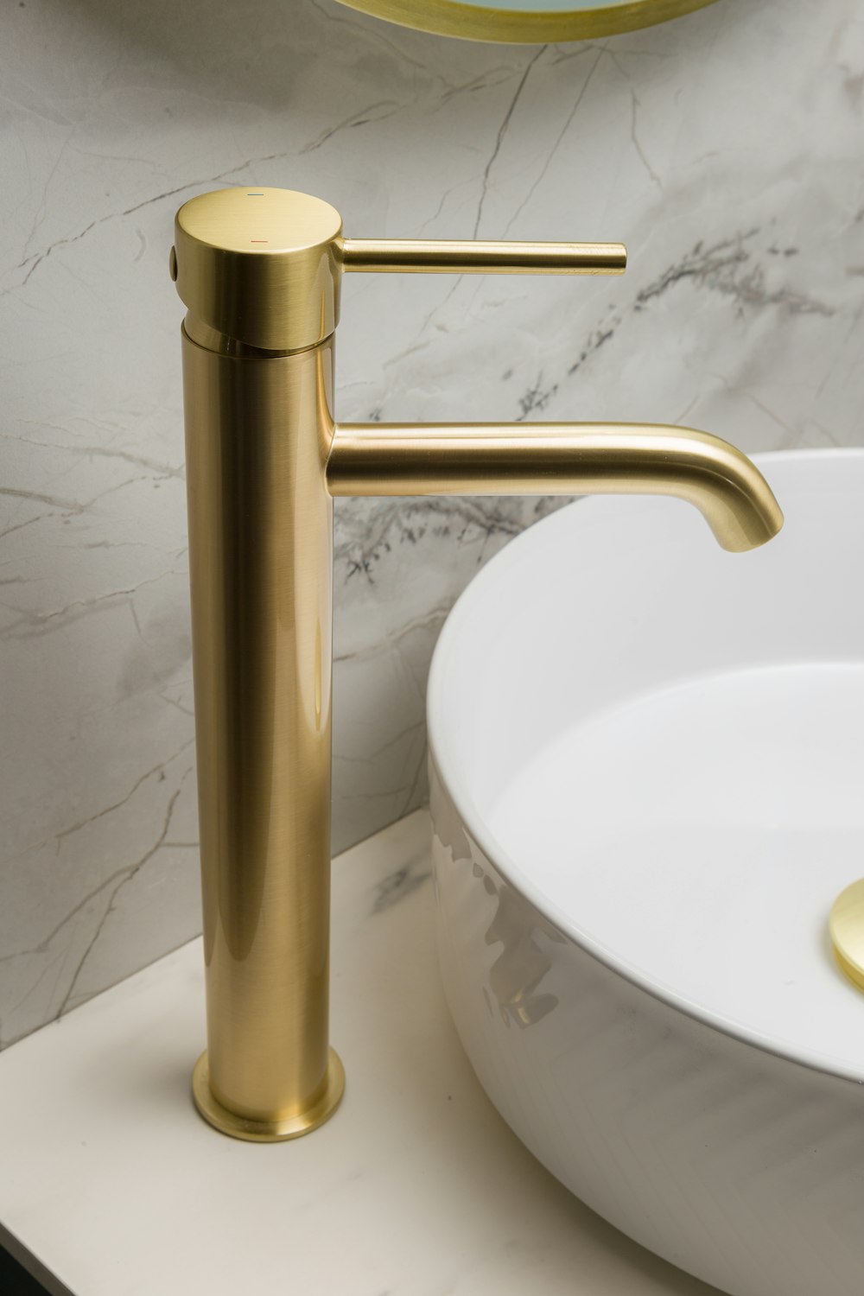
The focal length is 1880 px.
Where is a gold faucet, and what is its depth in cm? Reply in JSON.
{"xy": [288, 588], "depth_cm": 58.2}
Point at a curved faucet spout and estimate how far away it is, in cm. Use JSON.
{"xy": [560, 466], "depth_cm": 55.6}
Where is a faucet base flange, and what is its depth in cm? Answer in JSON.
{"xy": [267, 1127], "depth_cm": 69.5}
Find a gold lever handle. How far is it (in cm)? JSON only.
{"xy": [308, 261], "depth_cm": 53.5}
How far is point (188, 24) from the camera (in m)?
0.63
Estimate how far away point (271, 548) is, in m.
0.57
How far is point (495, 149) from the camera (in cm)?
74.7
